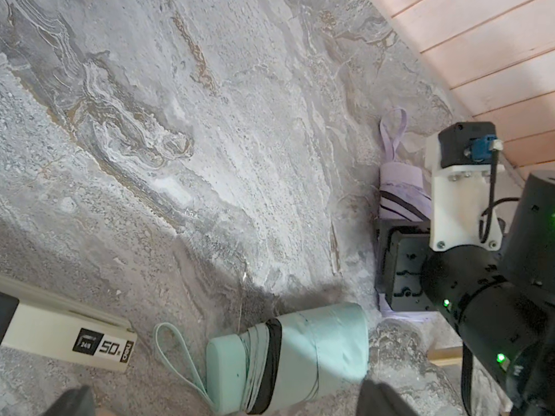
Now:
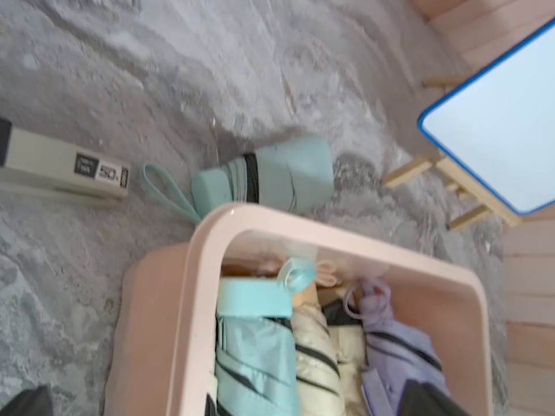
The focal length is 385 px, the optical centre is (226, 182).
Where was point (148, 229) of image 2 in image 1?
[145, 394]
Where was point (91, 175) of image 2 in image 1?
[90, 351]
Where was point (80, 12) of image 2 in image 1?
[130, 155]
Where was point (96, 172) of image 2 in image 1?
[97, 349]
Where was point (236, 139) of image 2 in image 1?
[265, 296]
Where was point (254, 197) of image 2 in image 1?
[269, 381]
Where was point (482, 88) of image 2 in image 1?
out of view
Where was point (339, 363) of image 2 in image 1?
out of view
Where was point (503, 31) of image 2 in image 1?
out of view
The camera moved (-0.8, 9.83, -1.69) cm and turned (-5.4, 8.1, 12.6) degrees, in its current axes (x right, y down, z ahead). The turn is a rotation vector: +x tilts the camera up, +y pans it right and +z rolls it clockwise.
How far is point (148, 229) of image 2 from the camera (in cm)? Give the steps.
Same point in image 1: (145, 394)
Lens distortion: small, but non-square pixels can throw off triangulation
Estimated depth ~ 30.6 cm
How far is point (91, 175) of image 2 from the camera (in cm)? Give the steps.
Same point in image 1: (90, 351)
Lens distortion: small, but non-square pixels can throw off triangulation
Estimated depth ~ 24.7 cm
